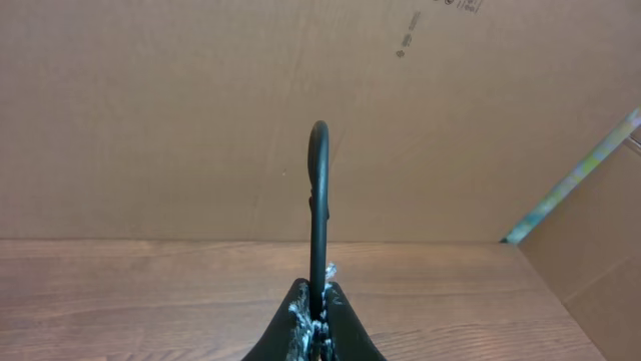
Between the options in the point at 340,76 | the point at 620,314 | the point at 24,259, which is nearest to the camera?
the point at 340,76

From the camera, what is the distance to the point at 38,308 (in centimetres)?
58.9

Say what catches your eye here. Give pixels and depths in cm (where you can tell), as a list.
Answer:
- cardboard wall (150,119): 57.0 cm
- single cable strand (317,201)

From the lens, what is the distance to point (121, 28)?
472mm

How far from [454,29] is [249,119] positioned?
1.315 ft

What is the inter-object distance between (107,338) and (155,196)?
0.273m

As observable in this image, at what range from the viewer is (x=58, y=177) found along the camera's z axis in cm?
60.8

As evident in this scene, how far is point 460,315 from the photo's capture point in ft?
2.682

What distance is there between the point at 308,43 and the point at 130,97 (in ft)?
1.020

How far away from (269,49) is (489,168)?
62.2 cm

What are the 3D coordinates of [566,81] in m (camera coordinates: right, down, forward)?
(0.525, -0.213, 0.691)

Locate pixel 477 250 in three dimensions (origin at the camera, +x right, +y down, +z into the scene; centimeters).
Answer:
(49.2, 21.9, 102.6)

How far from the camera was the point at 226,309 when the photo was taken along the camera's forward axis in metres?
0.678

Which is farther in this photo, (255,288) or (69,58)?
(255,288)

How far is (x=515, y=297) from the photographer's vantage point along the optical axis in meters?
0.916

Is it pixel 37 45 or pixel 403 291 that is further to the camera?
pixel 403 291

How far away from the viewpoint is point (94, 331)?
584mm

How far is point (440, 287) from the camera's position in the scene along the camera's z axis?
87.2 cm
